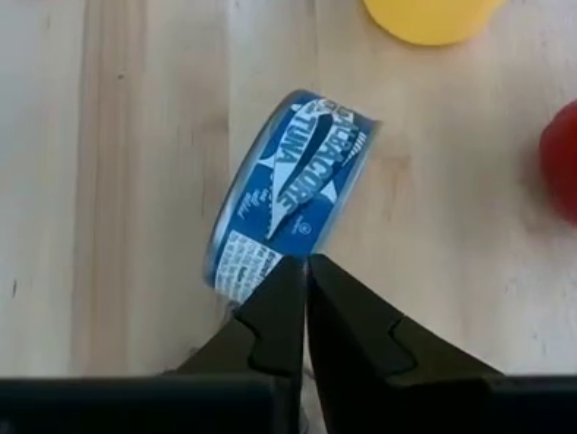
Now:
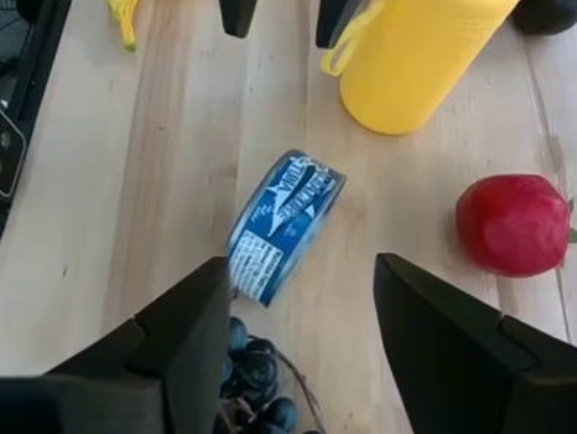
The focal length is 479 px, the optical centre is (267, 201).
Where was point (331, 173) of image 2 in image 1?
[358, 123]
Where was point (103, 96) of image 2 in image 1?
[38, 40]
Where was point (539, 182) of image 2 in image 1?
out of view
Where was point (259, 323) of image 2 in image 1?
hidden
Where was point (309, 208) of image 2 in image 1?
[328, 188]
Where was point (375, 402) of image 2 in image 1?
hidden
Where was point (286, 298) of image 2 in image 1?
hidden
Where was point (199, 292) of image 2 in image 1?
on the gripper
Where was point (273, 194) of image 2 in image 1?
[268, 170]
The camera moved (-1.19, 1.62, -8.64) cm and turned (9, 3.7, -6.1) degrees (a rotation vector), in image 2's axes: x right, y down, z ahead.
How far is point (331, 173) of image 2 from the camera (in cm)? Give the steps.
In image 1: (358, 123)
Lens distortion: small
Corrected for the turn = (358, 123) rotated by (-9, -3.7, 6.1) degrees = (329, 207)
Parallax in y = 207 − 173 = 34 px
Pixels from centre = 207 − 201 = 6 px
Depth = (focal length × move down − pixels from centre × move ahead) ÷ parallax = (479 × 1.62 − 6 × (-8.64)) ÷ 34 = (775.98 − (-51.84)) ÷ 34 = 827.82 ÷ 34 = 24.3 cm
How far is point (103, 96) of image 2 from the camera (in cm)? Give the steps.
In image 1: (38, 40)
Lens distortion: small
Corrected for the turn = (38, 40) rotated by (-9, -3.7, 6.1) degrees = (24, 92)
Parallax in x = 24 − 103 = -79 px
Pixels from centre = 24 − 267 = -243 px
Depth = (focal length × move right − pixels from centre × move ahead) ÷ parallax = (479 × (-1.19) − (-243) × (-8.64)) ÷ (-79) = (-570.01 − 2099.52) ÷ (-79) = -2669.53 ÷ (-79) = 33.8 cm
